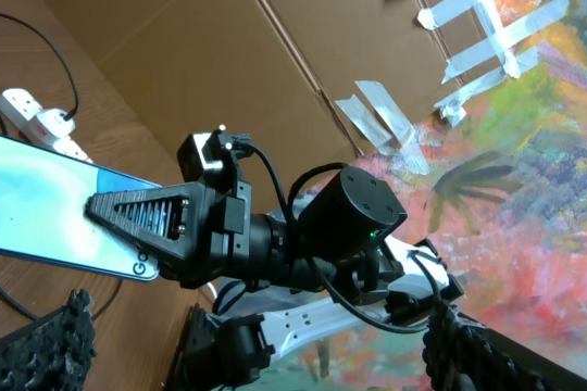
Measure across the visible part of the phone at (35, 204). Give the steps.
True span ≈ 7.3 cm
Opposite edges: (25, 258), (46, 150)
Apparent span = √((46 - 25)² + (258 - 150)²) = 110 px
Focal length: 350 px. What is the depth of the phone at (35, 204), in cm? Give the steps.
Distance = focal length × true span / apparent span = 350 × 7.3 / 110 = 23.2 cm
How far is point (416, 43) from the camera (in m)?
0.876
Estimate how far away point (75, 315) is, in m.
0.088
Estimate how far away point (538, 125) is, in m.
0.957
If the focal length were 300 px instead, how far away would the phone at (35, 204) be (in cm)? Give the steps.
Distance = focal length × true span / apparent span = 300 × 7.3 / 110 = 19.9 cm
